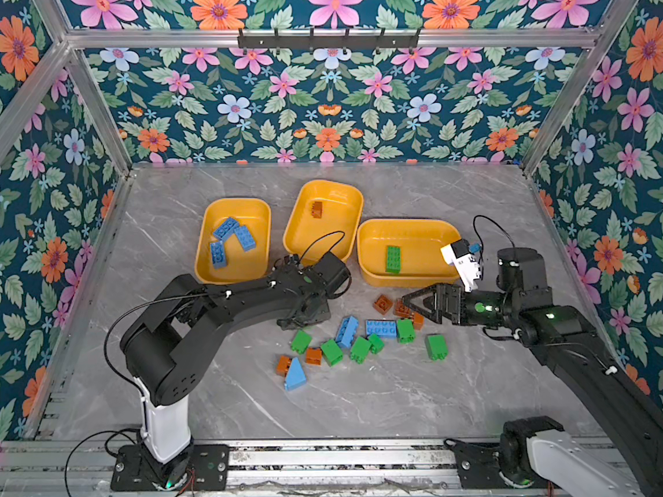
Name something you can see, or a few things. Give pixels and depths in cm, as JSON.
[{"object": "blue long lego brick", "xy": [231, 224], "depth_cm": 106.4}, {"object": "blue sloped lego brick", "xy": [295, 378], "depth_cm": 82.4}, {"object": "black bracket on back rail", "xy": [343, 43], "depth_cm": 93.3}, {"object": "green lego brick", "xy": [436, 344], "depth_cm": 89.0}, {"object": "green lego small brick", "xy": [361, 347], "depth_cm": 86.7}, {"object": "brown lego brick", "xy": [314, 355], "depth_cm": 86.9}]
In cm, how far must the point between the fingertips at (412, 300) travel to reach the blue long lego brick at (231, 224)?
49.4
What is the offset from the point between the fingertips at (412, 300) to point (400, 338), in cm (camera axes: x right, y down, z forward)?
0.0, 10.3, 10.7
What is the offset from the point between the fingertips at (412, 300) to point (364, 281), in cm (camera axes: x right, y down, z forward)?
-6.2, 0.0, 19.1
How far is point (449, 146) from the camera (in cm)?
121.2
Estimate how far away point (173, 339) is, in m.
0.49
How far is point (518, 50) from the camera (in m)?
0.99
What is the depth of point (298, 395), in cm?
83.4
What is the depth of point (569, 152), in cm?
108.9
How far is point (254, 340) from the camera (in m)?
0.91
